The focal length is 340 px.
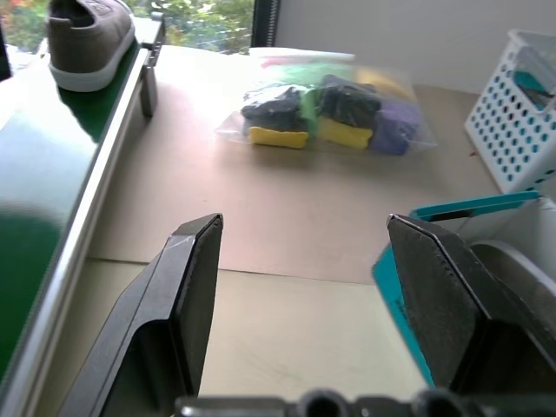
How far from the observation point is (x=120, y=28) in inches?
14.13

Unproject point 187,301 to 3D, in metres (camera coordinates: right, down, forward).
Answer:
(-0.017, 0.017, 0.065)

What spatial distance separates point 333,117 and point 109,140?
10.02 inches

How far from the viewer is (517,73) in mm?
405

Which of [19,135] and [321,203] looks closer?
[19,135]

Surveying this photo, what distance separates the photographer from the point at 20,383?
16.3 cm

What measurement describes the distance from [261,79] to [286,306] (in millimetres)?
292

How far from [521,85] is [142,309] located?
0.488 metres

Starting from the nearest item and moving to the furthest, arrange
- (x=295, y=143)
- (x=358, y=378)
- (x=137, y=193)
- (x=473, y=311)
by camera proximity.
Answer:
(x=473, y=311), (x=358, y=378), (x=137, y=193), (x=295, y=143)

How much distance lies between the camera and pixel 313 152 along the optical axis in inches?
16.98

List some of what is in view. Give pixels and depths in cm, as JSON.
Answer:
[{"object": "shoe", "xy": [88, 40], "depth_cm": 31.1}]

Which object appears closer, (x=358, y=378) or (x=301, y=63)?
(x=358, y=378)

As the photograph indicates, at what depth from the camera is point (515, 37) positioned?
0.406 m

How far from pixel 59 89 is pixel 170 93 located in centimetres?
15.3

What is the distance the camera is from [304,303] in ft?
0.955

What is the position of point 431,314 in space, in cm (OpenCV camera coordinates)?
(3.4, 2.3, 7.5)

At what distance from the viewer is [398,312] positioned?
0.939ft

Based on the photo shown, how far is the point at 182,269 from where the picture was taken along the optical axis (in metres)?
0.068
